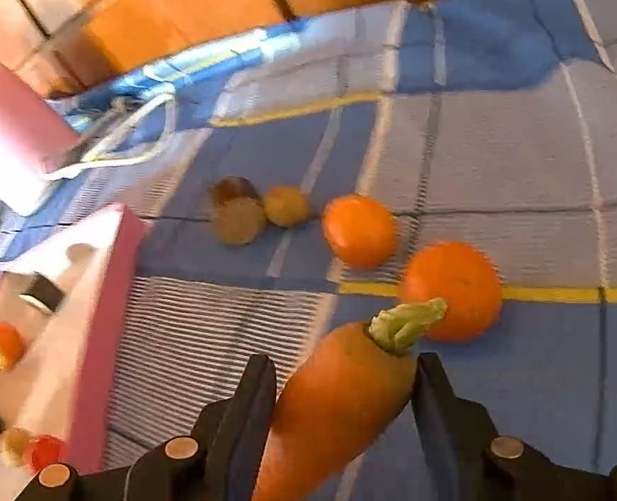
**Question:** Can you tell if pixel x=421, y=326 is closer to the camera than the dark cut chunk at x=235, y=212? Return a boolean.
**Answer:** True

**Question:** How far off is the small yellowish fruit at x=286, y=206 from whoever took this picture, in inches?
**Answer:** 9.8 inches

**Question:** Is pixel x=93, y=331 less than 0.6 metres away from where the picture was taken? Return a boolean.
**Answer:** True

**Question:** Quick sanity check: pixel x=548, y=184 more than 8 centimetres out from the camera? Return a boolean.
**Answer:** True

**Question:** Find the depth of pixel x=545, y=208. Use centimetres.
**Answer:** 19.0 centimetres

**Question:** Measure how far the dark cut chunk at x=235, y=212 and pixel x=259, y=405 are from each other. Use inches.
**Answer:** 6.7 inches

